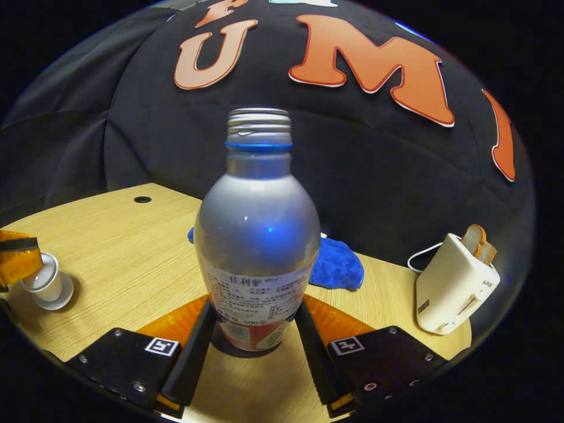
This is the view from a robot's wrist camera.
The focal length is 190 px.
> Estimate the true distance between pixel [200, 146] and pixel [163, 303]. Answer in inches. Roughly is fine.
17
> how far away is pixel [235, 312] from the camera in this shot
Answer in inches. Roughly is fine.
3
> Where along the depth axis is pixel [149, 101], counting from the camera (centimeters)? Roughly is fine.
41
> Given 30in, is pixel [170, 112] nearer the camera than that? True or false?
True.
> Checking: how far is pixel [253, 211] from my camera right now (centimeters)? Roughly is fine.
7
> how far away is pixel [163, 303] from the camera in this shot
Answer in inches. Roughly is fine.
7
